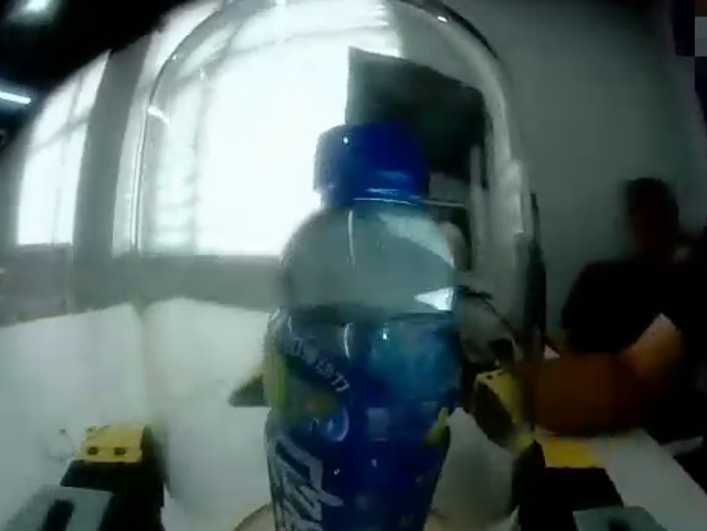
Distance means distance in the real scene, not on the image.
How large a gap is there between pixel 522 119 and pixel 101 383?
1427 millimetres

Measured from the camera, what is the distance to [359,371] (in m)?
0.07

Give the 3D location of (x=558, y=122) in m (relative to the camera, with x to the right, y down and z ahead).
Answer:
(0.777, -0.566, 0.969)

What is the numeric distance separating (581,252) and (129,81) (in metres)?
2.62

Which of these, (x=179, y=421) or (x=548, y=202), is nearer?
(x=179, y=421)

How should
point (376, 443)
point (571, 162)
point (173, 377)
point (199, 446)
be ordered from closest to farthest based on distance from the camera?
point (376, 443)
point (199, 446)
point (173, 377)
point (571, 162)

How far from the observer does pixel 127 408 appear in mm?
284

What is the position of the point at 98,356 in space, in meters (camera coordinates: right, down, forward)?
(-0.451, 0.148, 0.421)

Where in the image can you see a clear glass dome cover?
(217, 182)

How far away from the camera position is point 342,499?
7.4 cm

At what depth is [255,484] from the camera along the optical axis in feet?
0.67

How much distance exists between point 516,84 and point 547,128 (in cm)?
22.7

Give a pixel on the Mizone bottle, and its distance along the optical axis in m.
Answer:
[356,395], 0.073 m

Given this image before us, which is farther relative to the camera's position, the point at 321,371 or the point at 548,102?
the point at 548,102

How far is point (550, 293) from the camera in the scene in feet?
3.27

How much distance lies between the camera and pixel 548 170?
1.00 m

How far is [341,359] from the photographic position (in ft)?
0.24

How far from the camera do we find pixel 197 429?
0.906 feet
